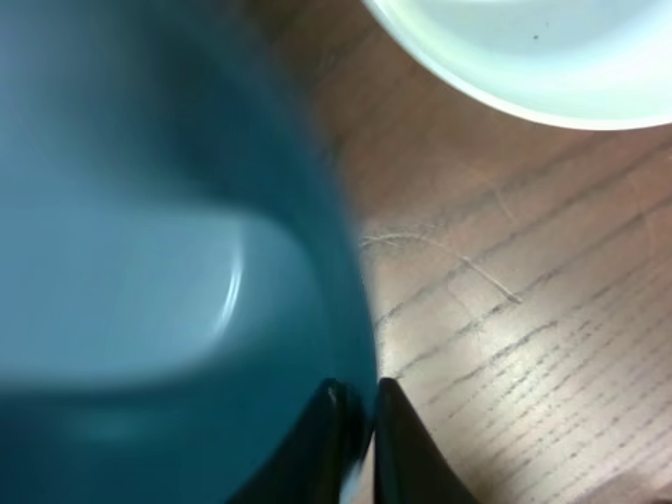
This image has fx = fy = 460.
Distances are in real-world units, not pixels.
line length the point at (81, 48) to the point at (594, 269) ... 16.6 cm
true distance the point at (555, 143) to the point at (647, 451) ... 12.4 cm
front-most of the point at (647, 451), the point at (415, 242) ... the point at (415, 242)
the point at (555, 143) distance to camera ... 13.1 cm
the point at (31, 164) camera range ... 13.7 cm
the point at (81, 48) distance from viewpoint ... 12.7 cm
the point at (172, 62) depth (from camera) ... 12.8 cm
